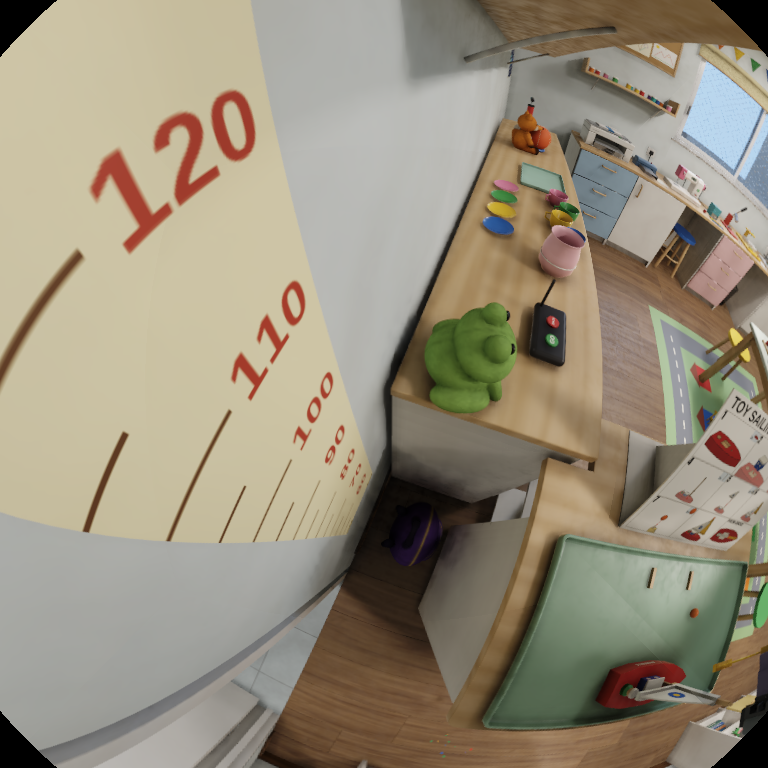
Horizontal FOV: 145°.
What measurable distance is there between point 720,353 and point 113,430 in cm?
326.4

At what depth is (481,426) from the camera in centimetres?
46.9

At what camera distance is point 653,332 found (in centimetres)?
150.3

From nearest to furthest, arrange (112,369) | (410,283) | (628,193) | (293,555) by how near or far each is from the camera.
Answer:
(112,369) < (293,555) < (410,283) < (628,193)

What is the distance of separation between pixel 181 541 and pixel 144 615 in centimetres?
5.0

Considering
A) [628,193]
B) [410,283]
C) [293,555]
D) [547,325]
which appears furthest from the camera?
[628,193]

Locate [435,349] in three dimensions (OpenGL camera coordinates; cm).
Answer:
(7.2, 4.8, -42.1)

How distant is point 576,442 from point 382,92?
0.509m

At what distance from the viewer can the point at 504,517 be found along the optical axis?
1.020 metres

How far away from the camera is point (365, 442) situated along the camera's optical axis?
1.627 ft

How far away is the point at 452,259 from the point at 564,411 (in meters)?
0.384

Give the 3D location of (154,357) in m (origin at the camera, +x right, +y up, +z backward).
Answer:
(-0.077, 0.009, -0.081)

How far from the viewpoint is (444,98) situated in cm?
25.6

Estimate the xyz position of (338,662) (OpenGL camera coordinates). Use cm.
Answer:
(-17.7, -108.4, -82.2)

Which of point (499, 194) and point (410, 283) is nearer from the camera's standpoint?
point (410, 283)

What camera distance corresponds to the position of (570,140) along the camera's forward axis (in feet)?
5.329

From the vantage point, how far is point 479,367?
0.375m

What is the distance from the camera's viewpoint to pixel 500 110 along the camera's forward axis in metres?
1.179

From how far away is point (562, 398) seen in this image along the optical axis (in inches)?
17.79

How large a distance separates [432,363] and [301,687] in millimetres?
1357

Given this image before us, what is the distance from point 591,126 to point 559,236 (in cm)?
198.5

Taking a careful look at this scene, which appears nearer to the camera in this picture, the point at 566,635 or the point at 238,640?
the point at 238,640

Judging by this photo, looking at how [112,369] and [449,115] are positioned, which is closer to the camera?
[112,369]
